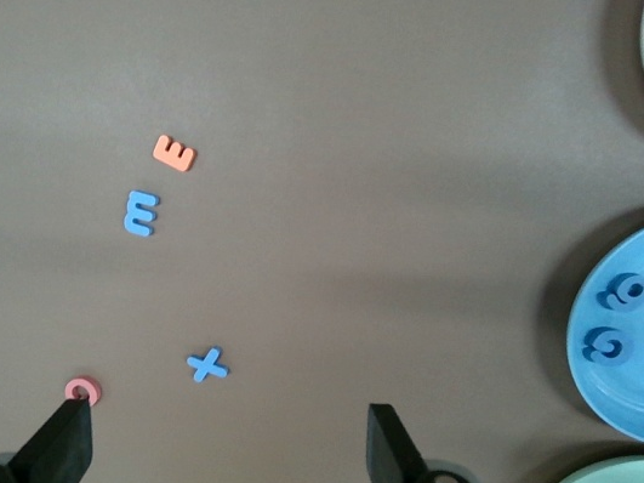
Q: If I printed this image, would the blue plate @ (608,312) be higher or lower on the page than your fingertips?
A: In the image, the blue plate @ (608,312) appears higher than the fingertips.
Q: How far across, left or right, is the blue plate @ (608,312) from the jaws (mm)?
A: The side-to-side move that centers the gripper on the blue plate @ (608,312) is 293 millimetres to the right.
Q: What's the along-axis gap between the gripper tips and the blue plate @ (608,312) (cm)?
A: Counting only the direction the gripper points, the blue plate @ (608,312) is ahead of the jaw tips by 21.5 centimetres.
